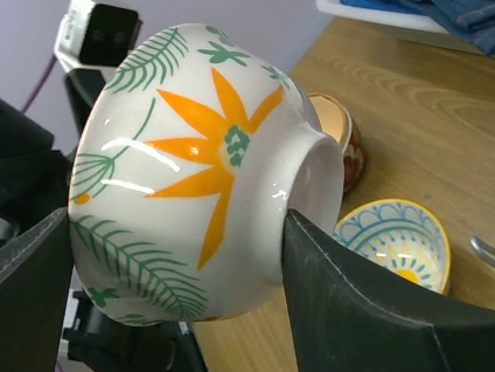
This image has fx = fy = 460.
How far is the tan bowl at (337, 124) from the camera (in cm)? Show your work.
Real size ≈ 9.5 cm
Edges: (326, 95), (358, 177)
Apparent size = √((358 − 326)² + (177 − 95)²) = 88 px
Depth = focal length × real size / apparent size = 460 × 9.5 / 88 = 49.7 cm
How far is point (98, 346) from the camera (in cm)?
49.8
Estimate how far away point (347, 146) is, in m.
0.456
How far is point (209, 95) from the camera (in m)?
0.136
